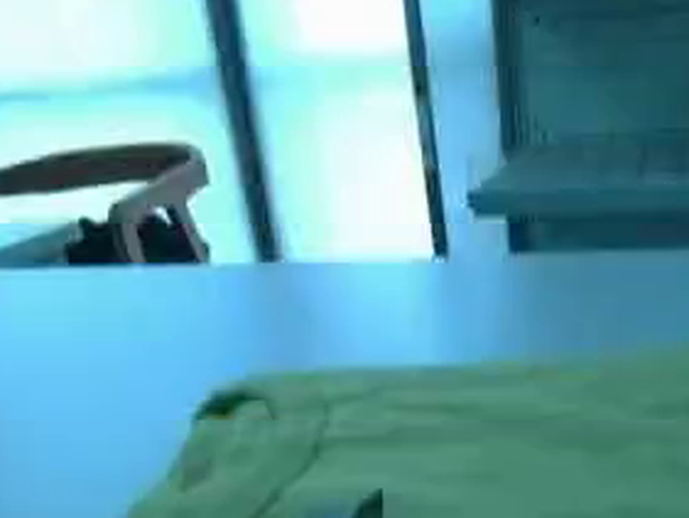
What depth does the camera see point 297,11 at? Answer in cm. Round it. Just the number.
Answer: 187
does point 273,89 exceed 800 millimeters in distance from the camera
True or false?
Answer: True
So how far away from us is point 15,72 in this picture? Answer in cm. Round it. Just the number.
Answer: 224
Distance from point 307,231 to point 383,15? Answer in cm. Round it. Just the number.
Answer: 55
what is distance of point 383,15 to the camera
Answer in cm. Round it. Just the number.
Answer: 178
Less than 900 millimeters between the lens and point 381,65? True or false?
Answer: False
